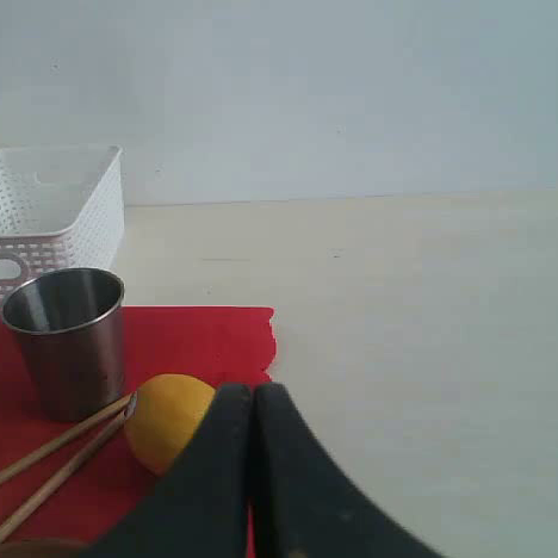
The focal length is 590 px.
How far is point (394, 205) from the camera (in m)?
0.668
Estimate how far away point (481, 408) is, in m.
0.388
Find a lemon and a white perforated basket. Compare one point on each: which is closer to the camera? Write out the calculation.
Lemon: at (172, 400), depth ≈ 32.5 cm
White perforated basket: at (31, 211), depth ≈ 65.5 cm
Comparison: 32.5 < 65.5
Closer: lemon
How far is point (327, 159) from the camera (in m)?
0.664
